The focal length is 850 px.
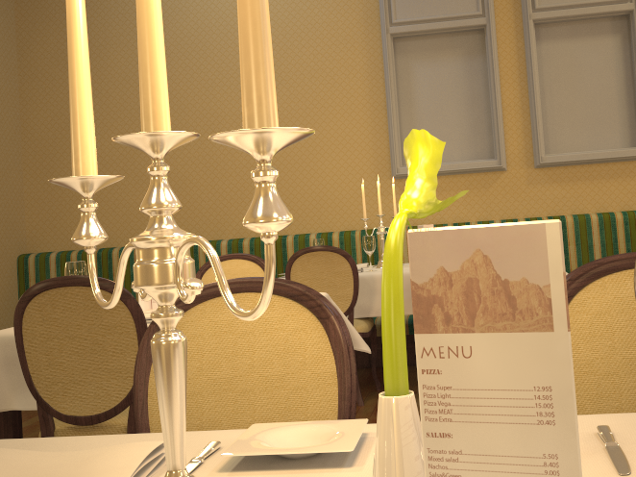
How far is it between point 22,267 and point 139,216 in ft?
3.57

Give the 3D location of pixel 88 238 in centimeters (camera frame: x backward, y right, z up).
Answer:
(-82, -22, 0)

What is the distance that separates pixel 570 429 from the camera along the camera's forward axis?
592 millimetres

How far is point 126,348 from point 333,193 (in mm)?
4613

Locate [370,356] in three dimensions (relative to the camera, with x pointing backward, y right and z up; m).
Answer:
(-6.37, 0.39, -0.87)

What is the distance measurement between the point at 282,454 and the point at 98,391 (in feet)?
5.98

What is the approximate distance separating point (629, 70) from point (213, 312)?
238 inches

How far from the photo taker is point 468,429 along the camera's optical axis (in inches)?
24.6

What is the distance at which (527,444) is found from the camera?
1.99 ft

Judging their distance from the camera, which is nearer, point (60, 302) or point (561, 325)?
point (561, 325)

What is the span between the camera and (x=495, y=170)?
22.9ft

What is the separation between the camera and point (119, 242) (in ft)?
24.8

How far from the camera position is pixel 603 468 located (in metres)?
0.93

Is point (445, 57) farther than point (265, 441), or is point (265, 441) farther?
point (445, 57)

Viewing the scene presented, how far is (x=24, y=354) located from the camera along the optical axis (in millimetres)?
2781

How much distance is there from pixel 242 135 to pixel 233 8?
7117 mm

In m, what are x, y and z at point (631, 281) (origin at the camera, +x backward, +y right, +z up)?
(-1.57, 0.58, -0.08)

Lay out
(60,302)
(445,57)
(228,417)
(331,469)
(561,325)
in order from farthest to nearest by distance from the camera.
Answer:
(445,57) > (60,302) > (228,417) > (331,469) > (561,325)

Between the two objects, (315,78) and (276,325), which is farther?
(315,78)

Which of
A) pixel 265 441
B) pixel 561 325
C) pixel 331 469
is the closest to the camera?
pixel 561 325

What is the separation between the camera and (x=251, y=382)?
64.8 inches

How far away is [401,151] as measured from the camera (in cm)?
714

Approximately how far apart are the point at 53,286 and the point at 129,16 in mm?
5327
